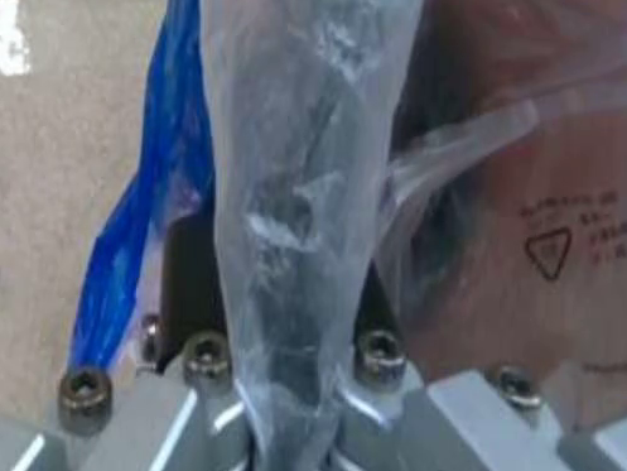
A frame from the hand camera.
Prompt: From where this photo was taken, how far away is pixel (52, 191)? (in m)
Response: 0.421 m.

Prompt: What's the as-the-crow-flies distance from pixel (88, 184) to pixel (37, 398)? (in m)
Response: 0.122 m.

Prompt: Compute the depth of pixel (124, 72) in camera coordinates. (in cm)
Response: 43.6 cm.

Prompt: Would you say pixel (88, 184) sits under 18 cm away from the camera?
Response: No.

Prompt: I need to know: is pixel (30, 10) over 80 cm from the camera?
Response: No.

